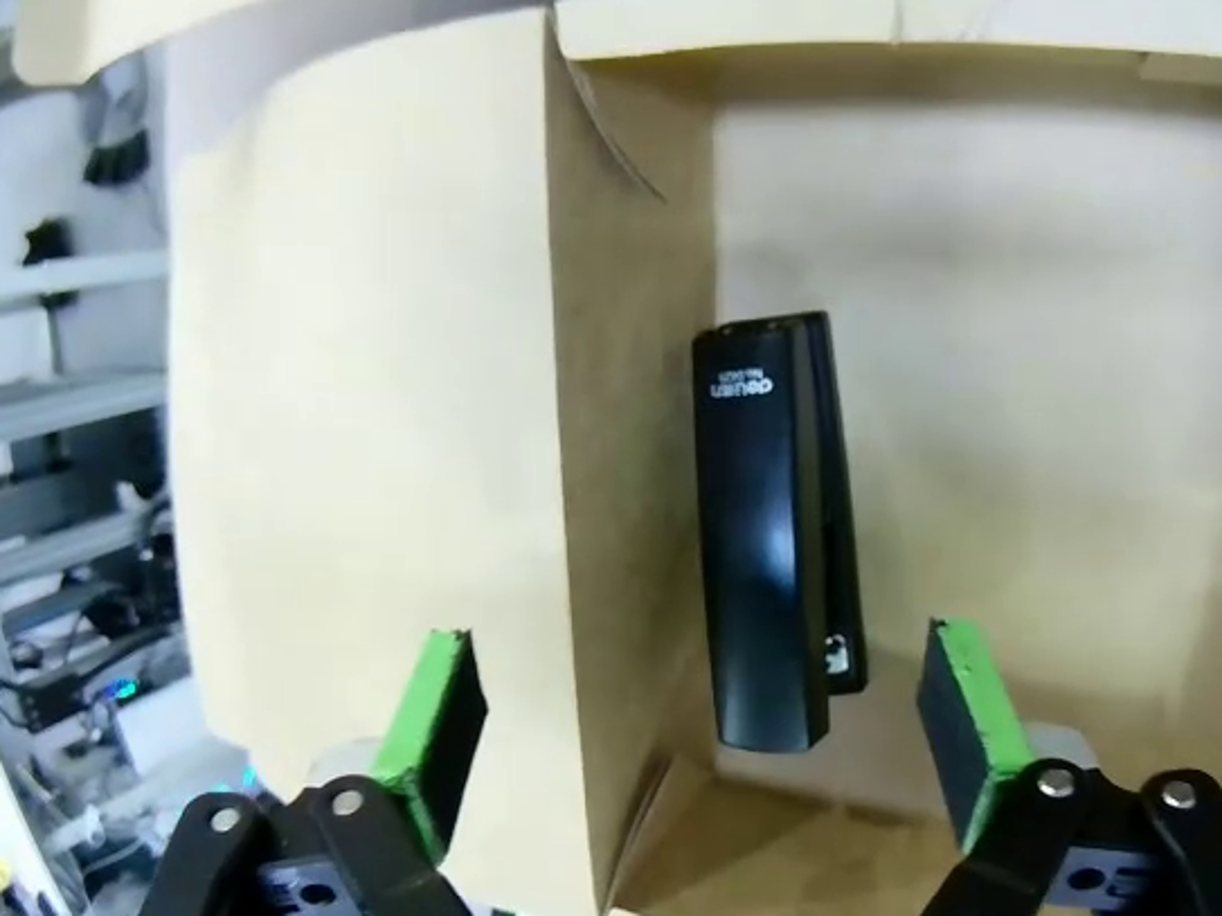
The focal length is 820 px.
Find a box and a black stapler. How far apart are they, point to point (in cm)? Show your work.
Box: at (1065, 190), depth ≈ 19.2 cm
Black stapler: at (775, 494), depth ≈ 20.6 cm
Difference across the image ≈ 11.1 cm
Depth difference = 20.6 − 19.2 = 1.4 cm
Distance = √(difference across the image² + depth difference²) = √(11.1² + 1.4²) = 11.2 cm
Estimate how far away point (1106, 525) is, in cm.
20.7
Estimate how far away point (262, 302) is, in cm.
21.4
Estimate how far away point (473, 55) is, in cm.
16.0
